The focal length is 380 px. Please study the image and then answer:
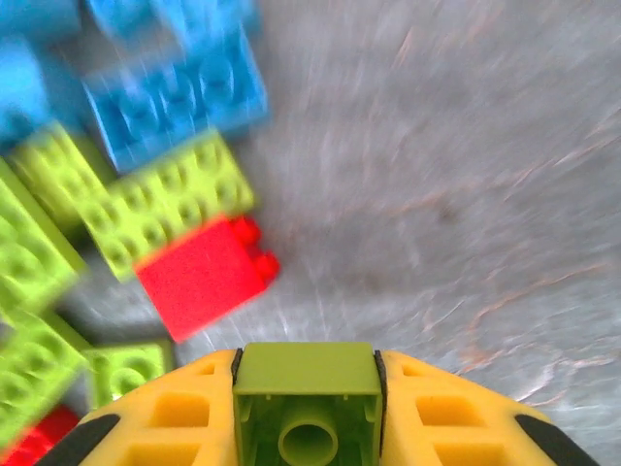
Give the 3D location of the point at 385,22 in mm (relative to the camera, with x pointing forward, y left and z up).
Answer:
(164, -31, 90)

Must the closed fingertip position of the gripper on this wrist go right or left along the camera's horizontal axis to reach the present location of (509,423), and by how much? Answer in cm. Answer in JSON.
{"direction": "right", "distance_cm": 3.1}

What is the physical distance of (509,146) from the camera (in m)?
0.162

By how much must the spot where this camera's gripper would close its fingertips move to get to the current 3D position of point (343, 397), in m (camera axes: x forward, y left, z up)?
(-0.021, -0.005, 0.003)

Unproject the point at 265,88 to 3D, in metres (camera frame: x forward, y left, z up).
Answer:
(0.165, 0.021, 0.062)

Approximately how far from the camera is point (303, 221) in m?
0.165

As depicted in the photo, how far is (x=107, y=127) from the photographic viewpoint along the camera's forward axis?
0.473ft

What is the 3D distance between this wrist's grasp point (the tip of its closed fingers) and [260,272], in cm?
5.3

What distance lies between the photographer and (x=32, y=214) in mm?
140

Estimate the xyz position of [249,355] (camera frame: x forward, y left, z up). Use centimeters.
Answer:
(8.4, 1.4, -2.8)

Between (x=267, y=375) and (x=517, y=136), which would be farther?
(x=517, y=136)

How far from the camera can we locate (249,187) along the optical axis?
151 mm

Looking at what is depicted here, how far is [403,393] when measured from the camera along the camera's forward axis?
7.0cm

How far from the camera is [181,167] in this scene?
0.147 meters

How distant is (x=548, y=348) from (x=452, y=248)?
6.0cm

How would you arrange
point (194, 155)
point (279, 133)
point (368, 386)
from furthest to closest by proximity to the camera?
1. point (279, 133)
2. point (194, 155)
3. point (368, 386)

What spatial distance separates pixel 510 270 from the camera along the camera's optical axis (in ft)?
0.532

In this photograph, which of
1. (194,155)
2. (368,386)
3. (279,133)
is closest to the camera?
(368,386)

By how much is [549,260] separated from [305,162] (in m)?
0.113

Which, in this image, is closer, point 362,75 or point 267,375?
point 267,375

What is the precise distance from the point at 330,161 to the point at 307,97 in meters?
0.030

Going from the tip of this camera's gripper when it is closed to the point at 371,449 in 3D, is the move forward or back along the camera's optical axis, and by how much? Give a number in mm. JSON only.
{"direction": "back", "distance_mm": 18}

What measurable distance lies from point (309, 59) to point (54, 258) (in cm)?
13.0

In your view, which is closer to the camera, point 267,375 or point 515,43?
point 267,375

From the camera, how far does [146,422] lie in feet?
0.201

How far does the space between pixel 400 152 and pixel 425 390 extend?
4.47 inches

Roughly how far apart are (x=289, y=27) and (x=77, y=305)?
0.509ft
